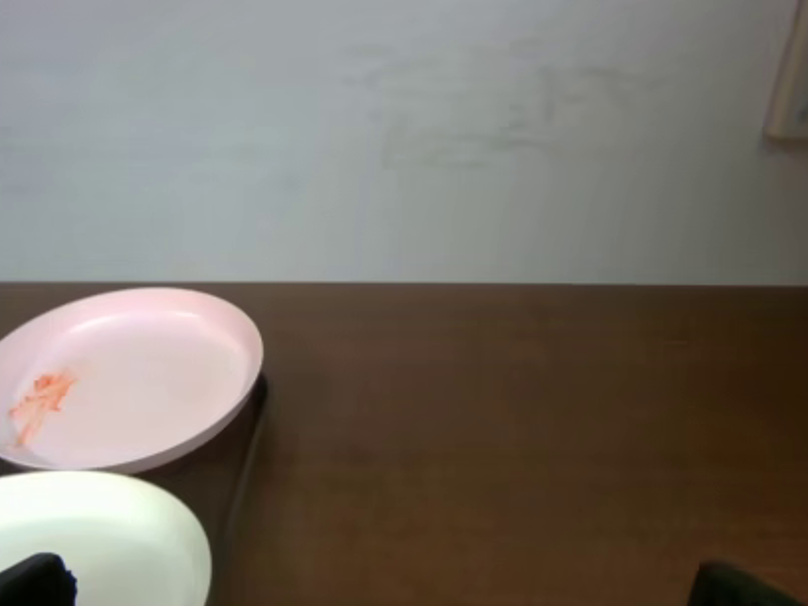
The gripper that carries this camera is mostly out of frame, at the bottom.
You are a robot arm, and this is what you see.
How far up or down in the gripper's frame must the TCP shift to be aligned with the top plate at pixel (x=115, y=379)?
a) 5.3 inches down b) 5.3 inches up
a
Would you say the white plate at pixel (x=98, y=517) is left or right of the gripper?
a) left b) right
a
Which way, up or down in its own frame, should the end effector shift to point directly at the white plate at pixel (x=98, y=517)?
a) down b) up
a
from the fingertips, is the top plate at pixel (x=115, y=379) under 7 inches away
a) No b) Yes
a
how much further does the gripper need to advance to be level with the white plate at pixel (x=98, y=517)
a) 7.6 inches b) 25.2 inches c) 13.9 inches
a
